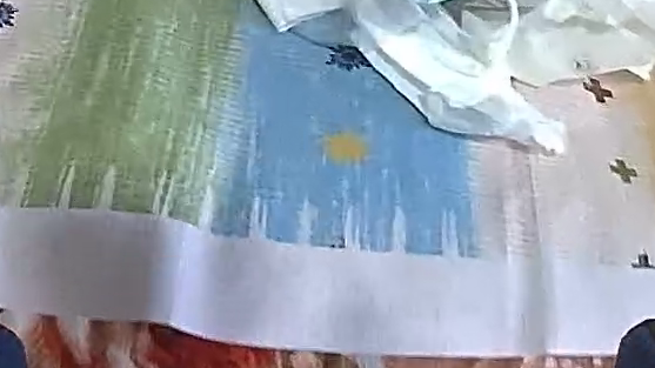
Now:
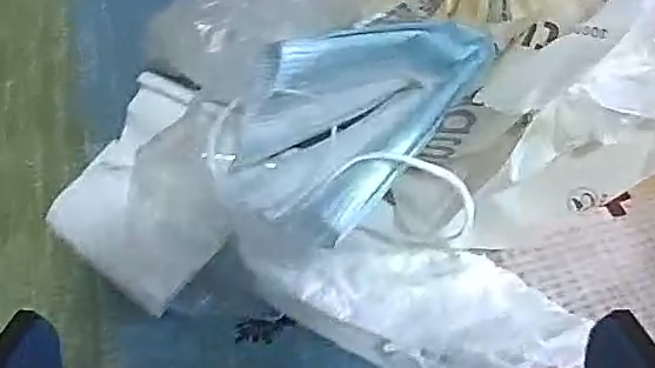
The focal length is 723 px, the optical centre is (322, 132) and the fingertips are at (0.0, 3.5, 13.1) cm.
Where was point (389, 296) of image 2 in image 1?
[441, 70]
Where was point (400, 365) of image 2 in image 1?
[433, 105]
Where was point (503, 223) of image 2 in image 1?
[527, 58]
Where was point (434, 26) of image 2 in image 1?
out of view
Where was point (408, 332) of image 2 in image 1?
[446, 89]
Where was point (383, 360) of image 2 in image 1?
[422, 101]
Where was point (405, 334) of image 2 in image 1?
[443, 89]
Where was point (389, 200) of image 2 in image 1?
[466, 5]
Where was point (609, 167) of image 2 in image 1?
[607, 49]
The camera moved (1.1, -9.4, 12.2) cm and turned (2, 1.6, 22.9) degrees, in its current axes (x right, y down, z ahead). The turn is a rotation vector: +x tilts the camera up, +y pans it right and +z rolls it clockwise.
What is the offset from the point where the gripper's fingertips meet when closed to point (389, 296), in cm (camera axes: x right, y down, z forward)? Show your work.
Match in image 1: (441, 70)
Lens distortion: small
Corrected for the turn = (441, 70) rotated by (-2, -1.6, -22.9) degrees = (392, 58)
Shift in y = 58 - 296 = -238 px
Pixels from centre = 58 - 132 = -74 px
Depth = (focal length × move down - pixels from centre × move ahead) / shift = (723 × (-9.4) - (-74) × 12.2) / (-238) = (-6796.2 - (-902.8)) / (-238) = -5893.4 / (-238) = 24.8 cm
Right of the camera ≈ 2.3 cm
Down from the camera ≈ 5.8 cm
From the fingertips = (right, down, depth) - fingertips = (2.3, 5.8, 24.8) - (0.0, 3.5, 13.1) = (2.3, 2.3, 11.7) cm
Would the fingertips close on that exact spot? no
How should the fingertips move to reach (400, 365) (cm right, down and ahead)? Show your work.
Match in image 1: (433, 105)
Lens distortion: small
Corrected for the turn = (433, 105) rotated by (-2, -1.6, -22.9) degrees = (399, 93)
Shift in y = 93 - 365 = -272 px
Pixels from centre = 93 - 132 = -39 px
Depth = (focal length × move down - pixels from centre × move ahead) / shift = (723 × (-9.4) - (-39) × 12.2) / (-272) = (-6796.2 - (-475.8)) / (-272) = -6320.4 / (-272) = 23.2 cm
Right of the camera ≈ 2.6 cm
Down from the camera ≈ 7.8 cm
From the fingertips = (right, down, depth) - fingertips = (2.6, 7.8, 23.2) - (0.0, 3.5, 13.1) = (2.6, 4.3, 10.1) cm
Would the fingertips close on that exact spot? no
